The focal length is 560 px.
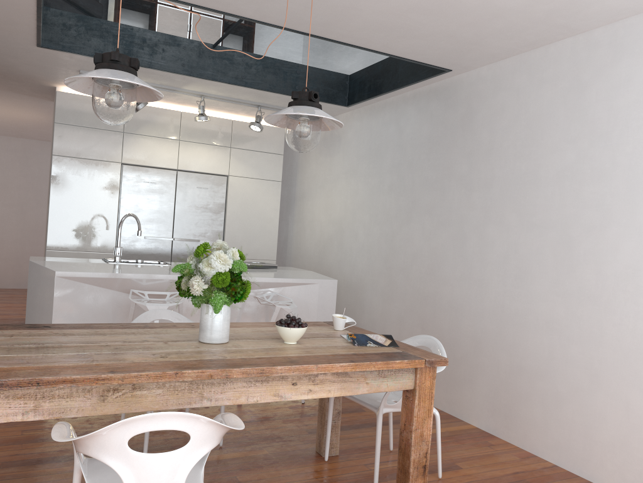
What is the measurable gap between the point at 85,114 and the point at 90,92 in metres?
3.50

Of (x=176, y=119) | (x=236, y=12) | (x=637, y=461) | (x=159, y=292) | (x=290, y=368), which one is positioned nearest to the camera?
(x=290, y=368)

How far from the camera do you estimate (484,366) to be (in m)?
3.77

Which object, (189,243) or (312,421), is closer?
(312,421)

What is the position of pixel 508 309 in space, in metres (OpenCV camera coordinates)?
(1.21, 0.44, 3.61)

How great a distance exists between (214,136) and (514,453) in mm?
4317

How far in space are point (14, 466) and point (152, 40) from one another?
10.9 feet

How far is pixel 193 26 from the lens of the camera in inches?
173

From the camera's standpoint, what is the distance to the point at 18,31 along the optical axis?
390cm

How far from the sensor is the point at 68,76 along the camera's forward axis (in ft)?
16.5

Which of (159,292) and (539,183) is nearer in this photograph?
(539,183)

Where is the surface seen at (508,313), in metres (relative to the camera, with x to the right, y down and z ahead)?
(1.21, 0.47, 3.61)

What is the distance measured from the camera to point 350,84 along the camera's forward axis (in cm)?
538

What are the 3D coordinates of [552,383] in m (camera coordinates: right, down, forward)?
(1.36, 0.84, 3.28)

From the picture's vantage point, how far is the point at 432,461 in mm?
3150

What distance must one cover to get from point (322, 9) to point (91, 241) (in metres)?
3.57

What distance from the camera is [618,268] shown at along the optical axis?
9.68 feet

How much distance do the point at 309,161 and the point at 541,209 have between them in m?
3.41

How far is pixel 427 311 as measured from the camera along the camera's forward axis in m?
4.34

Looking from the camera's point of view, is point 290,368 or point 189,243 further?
point 189,243

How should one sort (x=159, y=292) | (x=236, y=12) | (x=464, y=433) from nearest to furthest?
(x=236, y=12), (x=464, y=433), (x=159, y=292)

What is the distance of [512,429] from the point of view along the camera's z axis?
11.6 feet

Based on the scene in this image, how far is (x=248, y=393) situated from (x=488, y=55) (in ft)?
9.25
